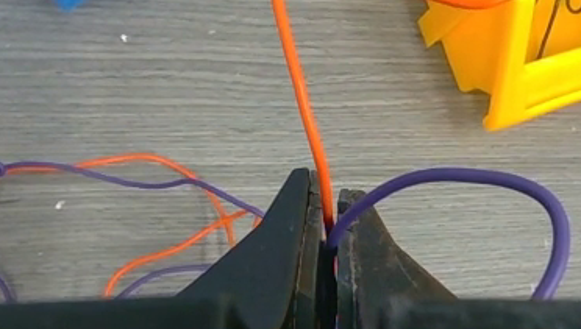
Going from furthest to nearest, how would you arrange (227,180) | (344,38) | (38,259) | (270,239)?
(344,38), (227,180), (38,259), (270,239)

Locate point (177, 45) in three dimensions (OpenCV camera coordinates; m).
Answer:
(-0.047, -0.050, 0.287)

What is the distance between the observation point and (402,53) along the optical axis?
1.030 feet

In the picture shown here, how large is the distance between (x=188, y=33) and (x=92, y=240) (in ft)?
0.309

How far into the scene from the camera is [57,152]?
0.265 metres

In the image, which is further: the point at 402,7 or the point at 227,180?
the point at 402,7

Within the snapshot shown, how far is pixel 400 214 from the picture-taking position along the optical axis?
0.969 ft

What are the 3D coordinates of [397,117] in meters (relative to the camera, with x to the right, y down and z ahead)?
(0.049, -0.022, 0.305)

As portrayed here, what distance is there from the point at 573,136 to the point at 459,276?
98mm

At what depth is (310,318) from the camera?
0.079 m

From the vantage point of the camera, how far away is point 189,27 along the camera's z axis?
29.0 centimetres

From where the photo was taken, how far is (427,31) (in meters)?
0.309

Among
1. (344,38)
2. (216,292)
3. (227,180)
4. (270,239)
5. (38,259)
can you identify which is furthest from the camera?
(344,38)

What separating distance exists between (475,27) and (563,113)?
8.4 cm

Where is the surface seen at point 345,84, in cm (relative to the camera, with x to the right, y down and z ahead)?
(2.6, -3.6, 30.3)

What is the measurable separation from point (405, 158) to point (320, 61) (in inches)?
2.28

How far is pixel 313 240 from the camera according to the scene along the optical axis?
0.107 m

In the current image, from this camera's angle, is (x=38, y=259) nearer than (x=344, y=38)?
Yes

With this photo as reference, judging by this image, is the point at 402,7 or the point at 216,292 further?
the point at 402,7

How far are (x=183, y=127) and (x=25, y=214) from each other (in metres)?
0.067

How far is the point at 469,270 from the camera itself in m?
0.297

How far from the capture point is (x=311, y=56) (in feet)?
0.992

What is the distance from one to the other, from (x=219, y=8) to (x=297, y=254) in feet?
0.708
